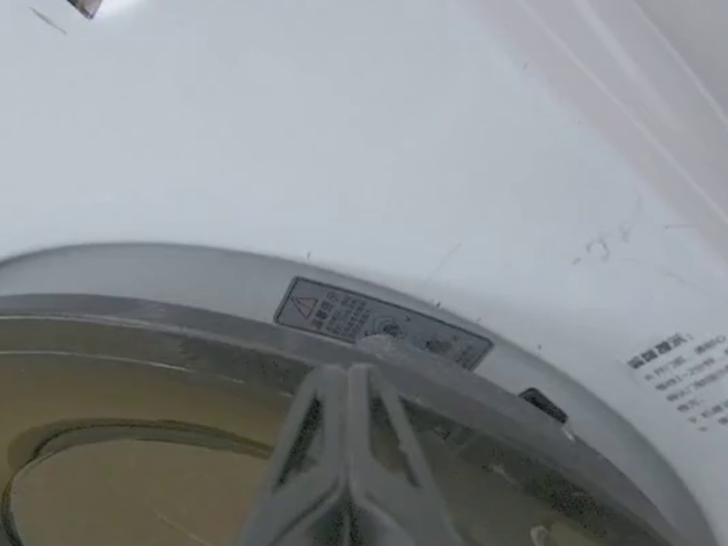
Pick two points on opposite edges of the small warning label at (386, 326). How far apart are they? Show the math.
Physical span ≈ 7.4 cm
Endpoints: (282, 298), (487, 353)
Span in the image = √((487 - 282)² + (353 - 298)²) = 212 px
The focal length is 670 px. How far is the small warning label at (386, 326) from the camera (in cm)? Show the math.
Depth = focal length × physical span / span in the image = 670 × 7.4 / 212 = 23.4 cm
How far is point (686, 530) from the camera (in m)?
0.256
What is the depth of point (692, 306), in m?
0.211
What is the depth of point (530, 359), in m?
0.238
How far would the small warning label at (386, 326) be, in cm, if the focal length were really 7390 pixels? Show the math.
Depth = focal length × physical span / span in the image = 7390 × 7.4 / 212 = 258.0 cm
